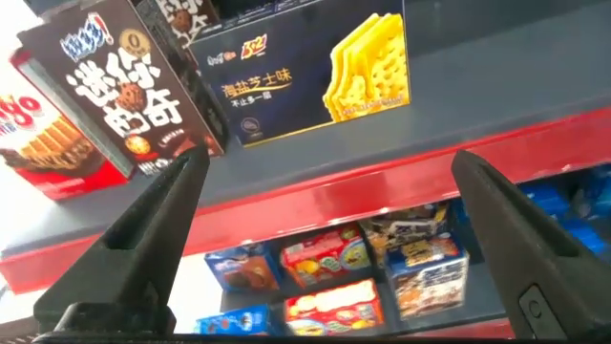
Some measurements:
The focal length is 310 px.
<question>Tell me the distance between the camera and the red box at (329, 254).
(A) 607 millimetres
(B) 276 millimetres
(C) 409 millimetres</question>
<answer>(A)</answer>
<question>The red box at (329, 254) — how long is it?
(A) 159 millimetres
(B) 280 millimetres</question>
<answer>(A)</answer>
